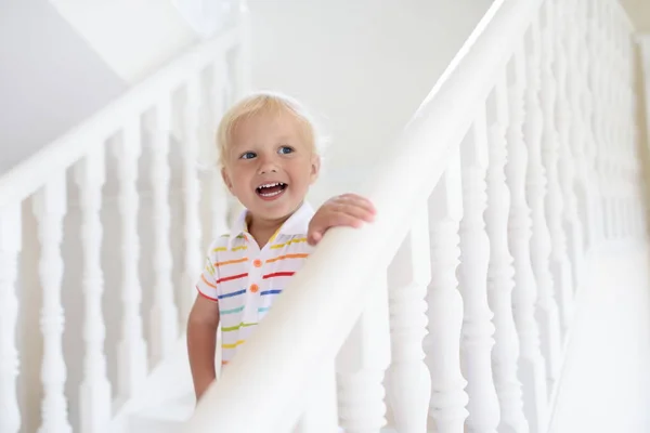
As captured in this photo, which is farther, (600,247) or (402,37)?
(402,37)

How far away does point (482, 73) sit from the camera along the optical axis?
98 cm

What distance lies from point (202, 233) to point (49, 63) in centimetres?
74

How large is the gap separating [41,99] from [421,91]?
4.32 ft

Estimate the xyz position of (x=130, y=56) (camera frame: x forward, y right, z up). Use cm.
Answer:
(200, -60, 49)

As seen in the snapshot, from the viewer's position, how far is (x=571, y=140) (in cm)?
148

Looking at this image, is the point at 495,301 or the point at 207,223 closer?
the point at 495,301

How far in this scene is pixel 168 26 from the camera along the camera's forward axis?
2098mm

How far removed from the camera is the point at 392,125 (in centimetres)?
247

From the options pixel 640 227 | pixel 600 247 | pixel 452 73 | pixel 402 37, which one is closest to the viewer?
pixel 452 73

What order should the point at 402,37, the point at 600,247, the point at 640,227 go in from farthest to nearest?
the point at 402,37 > the point at 640,227 > the point at 600,247

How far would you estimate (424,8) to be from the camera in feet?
8.04

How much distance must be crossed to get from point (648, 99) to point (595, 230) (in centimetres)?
101

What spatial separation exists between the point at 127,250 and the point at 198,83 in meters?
0.62

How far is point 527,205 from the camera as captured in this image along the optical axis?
126 cm

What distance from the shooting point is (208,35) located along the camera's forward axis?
2270mm

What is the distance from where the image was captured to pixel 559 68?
4.68 ft

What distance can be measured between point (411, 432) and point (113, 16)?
5.23 ft

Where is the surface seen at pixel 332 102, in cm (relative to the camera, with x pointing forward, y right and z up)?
(256, 3, 45)

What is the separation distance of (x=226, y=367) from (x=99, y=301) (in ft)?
4.43

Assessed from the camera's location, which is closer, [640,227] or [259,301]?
[259,301]

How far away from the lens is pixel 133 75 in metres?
2.02

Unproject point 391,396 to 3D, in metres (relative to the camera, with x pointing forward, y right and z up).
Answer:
(0.78, 0.08, -0.22)
